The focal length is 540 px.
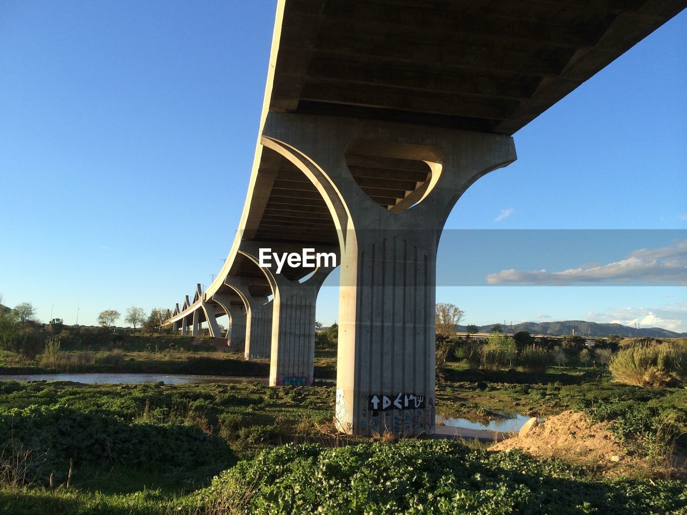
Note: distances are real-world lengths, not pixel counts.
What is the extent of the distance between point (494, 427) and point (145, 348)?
5810 centimetres

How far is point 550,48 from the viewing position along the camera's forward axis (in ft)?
41.3

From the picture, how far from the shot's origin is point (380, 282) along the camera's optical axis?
1570 centimetres

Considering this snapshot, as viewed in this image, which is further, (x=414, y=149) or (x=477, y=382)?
(x=477, y=382)

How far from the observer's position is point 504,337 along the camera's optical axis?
188 ft

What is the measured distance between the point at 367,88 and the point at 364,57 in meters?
1.93

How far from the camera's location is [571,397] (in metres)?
21.8

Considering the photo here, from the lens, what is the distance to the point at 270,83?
1416 cm

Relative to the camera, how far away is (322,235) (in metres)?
34.7

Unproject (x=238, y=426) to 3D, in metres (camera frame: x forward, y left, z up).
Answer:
(13.51, 2.62, -4.21)

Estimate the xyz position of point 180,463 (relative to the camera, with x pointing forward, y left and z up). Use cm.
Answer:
(940, 283, -356)

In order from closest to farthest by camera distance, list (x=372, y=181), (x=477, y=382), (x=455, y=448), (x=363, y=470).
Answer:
(x=363, y=470), (x=455, y=448), (x=372, y=181), (x=477, y=382)

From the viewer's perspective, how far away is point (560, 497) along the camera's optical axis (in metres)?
5.98

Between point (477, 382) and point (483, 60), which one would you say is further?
point (477, 382)

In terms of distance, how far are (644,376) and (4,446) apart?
29460 millimetres

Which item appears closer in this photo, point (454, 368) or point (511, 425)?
point (511, 425)

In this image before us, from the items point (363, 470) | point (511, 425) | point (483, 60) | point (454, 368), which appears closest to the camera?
point (363, 470)

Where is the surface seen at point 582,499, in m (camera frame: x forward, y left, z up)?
(6.02, -2.64, -2.68)

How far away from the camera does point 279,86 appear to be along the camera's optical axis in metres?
14.0

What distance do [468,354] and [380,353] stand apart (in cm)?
3213

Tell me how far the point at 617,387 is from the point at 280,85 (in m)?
20.6

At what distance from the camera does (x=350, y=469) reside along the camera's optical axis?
19.1 feet

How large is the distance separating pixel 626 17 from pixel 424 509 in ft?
34.5
